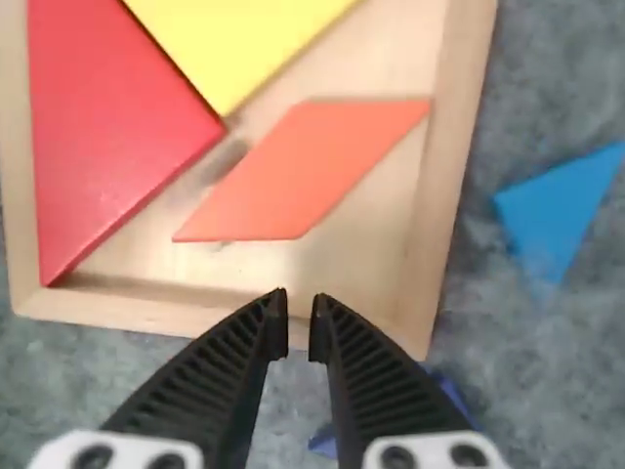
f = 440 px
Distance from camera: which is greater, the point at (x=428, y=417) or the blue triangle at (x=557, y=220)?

blue triangle at (x=557, y=220)

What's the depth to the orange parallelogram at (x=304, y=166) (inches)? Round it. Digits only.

5

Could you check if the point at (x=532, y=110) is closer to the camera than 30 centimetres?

Yep

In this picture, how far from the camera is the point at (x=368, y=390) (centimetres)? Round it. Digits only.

9

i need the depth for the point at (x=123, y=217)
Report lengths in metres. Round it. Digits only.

0.12

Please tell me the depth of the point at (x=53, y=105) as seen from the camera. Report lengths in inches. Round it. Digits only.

4

